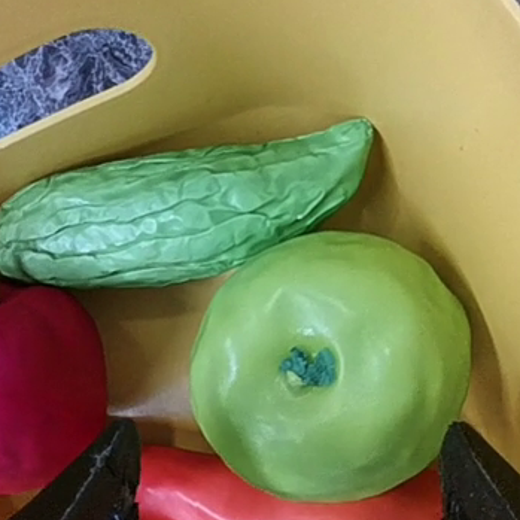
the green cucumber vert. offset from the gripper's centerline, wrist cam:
Up: 2.1 centimeters
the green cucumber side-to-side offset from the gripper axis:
Left: 3.1 centimeters
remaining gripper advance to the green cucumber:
6.1 centimeters
